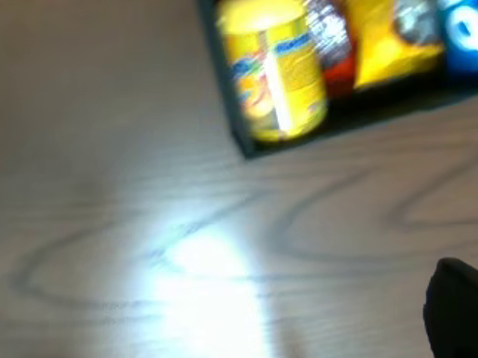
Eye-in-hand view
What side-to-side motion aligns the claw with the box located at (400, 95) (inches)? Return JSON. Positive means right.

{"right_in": 5.4}

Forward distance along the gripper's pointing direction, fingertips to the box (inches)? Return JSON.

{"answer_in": 9.1}

